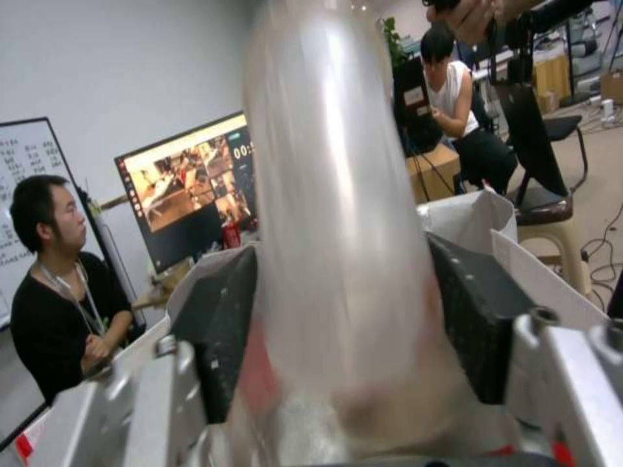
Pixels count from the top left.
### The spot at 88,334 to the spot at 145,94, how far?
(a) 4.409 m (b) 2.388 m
b

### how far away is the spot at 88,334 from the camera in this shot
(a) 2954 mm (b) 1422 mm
b

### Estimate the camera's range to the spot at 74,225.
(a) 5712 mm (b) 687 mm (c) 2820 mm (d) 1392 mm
d

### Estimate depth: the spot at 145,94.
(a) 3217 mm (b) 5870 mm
a

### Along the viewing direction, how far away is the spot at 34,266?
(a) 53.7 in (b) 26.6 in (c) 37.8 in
a

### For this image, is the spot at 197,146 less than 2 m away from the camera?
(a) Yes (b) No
a

